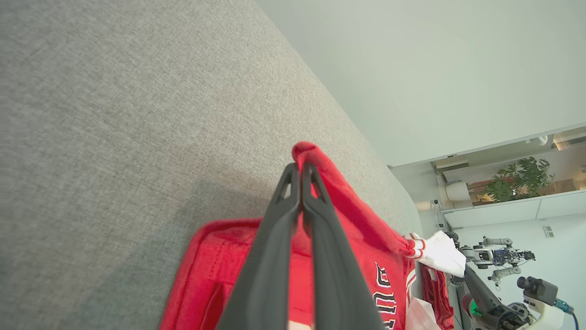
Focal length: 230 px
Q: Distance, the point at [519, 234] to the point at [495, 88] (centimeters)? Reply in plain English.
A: As the crow flies, the point at [519, 234] to the point at [495, 88] is 302.5 cm.
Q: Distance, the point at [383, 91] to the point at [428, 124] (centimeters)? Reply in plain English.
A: As the crow flies, the point at [383, 91] to the point at [428, 124] is 22.0 cm.
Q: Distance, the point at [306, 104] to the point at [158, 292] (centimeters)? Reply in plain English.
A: As the crow flies, the point at [306, 104] to the point at [158, 292] is 23.1 cm.
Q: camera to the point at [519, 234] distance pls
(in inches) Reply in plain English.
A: From the viewpoint of this photo, the point at [519, 234] is 98.4 in away.
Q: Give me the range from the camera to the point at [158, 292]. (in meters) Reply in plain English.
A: From the viewpoint of this photo, the point at [158, 292] is 0.111 m away.
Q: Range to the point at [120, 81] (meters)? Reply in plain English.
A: The point at [120, 81] appears at a camera distance of 0.121 m.
